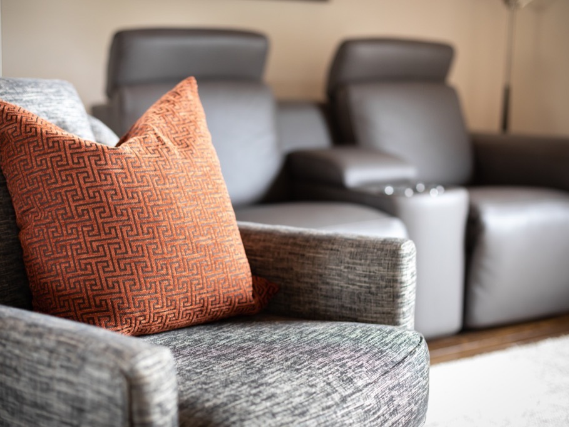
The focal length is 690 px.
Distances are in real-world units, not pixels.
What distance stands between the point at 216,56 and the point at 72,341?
164 centimetres

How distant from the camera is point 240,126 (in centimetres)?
230

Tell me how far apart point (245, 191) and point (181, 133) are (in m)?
1.02

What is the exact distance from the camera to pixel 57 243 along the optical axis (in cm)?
108

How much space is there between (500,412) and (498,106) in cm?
233

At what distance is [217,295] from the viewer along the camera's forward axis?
118 cm

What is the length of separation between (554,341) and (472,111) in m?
1.72

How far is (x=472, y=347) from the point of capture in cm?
219

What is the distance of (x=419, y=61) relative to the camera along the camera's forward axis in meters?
2.82

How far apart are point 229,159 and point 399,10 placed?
4.92ft

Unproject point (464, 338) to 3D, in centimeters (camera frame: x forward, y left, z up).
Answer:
(227, -59, -41)

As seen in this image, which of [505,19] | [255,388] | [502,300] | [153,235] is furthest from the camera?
[505,19]

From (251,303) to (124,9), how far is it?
1.74 m

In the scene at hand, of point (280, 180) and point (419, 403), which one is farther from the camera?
point (280, 180)

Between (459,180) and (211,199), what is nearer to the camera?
(211,199)

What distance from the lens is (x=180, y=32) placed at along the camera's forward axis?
2.20 metres

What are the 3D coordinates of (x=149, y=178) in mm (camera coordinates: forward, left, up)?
(1137, 222, 58)

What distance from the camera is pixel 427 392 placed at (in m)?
1.16

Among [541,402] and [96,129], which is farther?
[541,402]

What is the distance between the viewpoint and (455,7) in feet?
11.5

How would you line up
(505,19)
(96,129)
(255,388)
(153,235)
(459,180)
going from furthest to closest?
(505,19) > (459,180) > (96,129) > (153,235) > (255,388)

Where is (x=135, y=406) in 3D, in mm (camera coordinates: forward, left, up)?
(753, 162, -210)

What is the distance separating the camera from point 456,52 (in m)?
3.55
